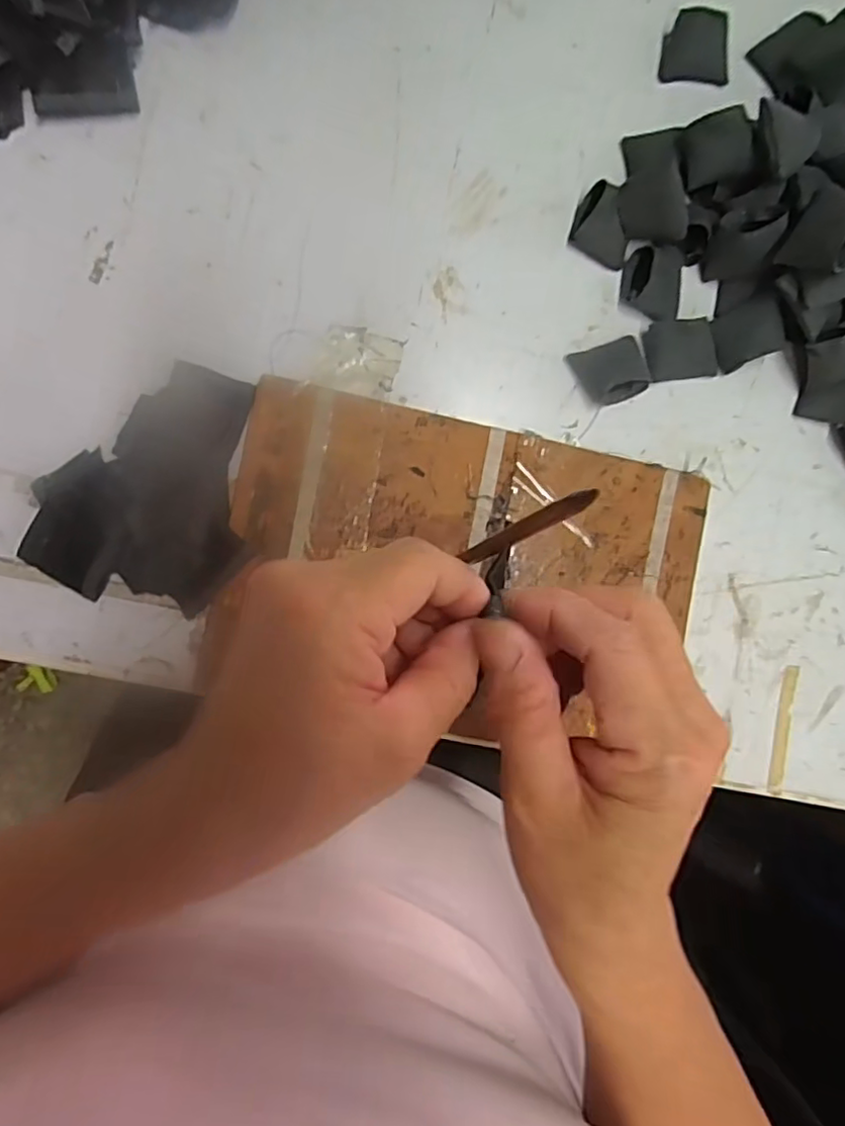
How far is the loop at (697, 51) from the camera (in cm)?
39.2
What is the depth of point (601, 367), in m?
0.367
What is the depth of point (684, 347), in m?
0.372
